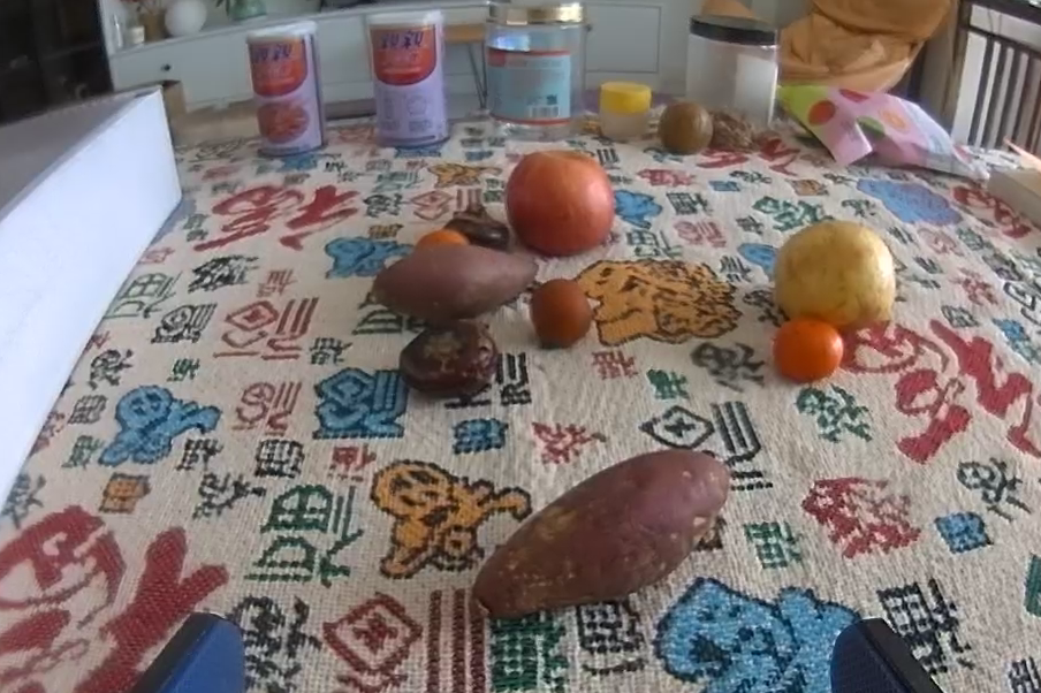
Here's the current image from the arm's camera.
1. Longest visible extent of the sweet potato @ <622, 527> in inches? Format: JSON
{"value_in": 3.5}
2. Hey, how wide's the sweet potato @ <622, 527> in inches? Format: JSON
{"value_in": 1.5}
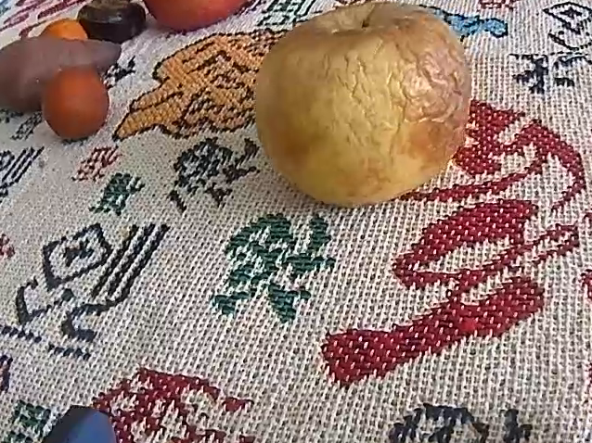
3. Hey, how wide's the yellow wrinkled apple @ <363, 91> in inches? Format: JSON
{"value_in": 2.5}
